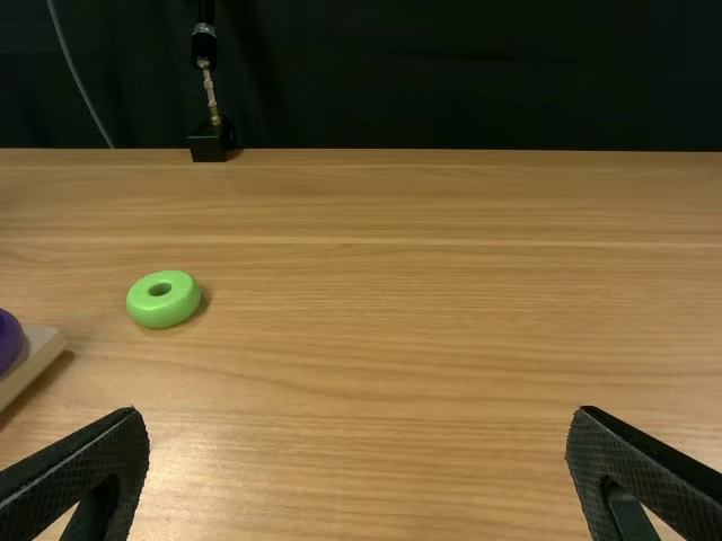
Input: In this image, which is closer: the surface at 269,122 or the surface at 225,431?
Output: The surface at 225,431.
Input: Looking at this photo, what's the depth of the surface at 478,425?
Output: 0.258 meters.
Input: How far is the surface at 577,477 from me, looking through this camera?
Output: 0.091 meters.
